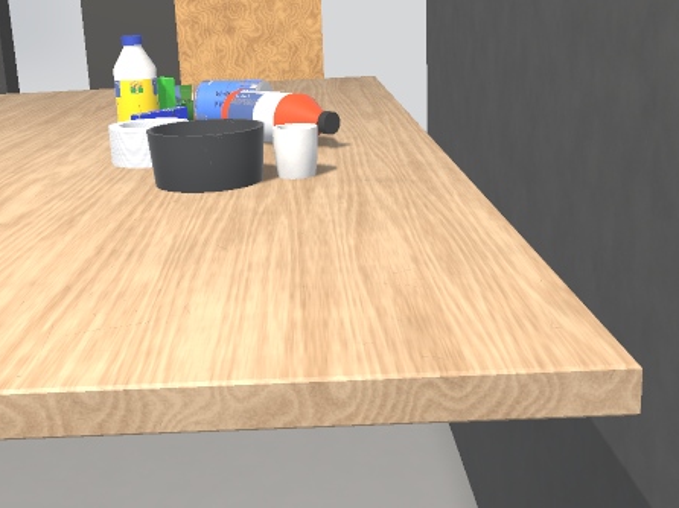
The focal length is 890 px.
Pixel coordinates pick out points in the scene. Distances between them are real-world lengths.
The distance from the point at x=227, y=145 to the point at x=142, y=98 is 0.402 meters.
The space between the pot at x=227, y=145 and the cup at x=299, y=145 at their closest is 0.009 meters.
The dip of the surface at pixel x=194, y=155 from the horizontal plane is 85°.
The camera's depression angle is 16°.
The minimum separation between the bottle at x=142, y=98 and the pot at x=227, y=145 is 0.273 meters.
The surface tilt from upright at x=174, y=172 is 5°.
